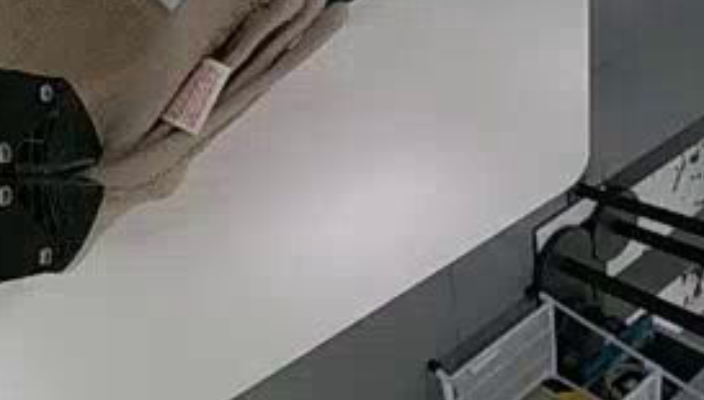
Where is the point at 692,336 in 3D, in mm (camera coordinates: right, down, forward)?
(1643, 660, 2950)

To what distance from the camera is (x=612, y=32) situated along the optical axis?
209.3cm

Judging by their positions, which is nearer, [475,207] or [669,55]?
[475,207]

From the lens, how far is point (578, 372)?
2463 millimetres

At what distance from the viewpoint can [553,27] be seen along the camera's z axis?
0.60 metres

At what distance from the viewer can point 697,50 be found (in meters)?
2.46

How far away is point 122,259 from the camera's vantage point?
409mm

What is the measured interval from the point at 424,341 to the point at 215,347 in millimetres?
1601

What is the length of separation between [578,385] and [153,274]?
238.7 cm

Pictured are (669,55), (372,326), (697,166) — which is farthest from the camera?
(697,166)

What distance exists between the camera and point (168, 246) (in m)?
0.43

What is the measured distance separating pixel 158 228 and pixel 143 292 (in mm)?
54

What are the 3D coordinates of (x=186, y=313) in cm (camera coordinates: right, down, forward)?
(-13.7, 9.4, 45.5)

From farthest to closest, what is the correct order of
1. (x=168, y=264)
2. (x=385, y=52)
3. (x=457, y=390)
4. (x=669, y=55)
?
(x=669, y=55), (x=457, y=390), (x=385, y=52), (x=168, y=264)

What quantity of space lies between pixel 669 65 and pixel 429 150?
2.23m

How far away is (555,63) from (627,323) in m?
2.43

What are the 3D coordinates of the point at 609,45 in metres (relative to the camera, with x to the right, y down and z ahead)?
(0.928, -0.565, 2.112)

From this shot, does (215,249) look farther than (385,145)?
No

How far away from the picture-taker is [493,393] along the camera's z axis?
7.218ft

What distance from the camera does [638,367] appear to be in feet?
8.17

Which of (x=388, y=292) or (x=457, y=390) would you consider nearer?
(x=388, y=292)

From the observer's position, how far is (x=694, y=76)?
2.51 m

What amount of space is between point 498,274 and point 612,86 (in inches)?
32.80
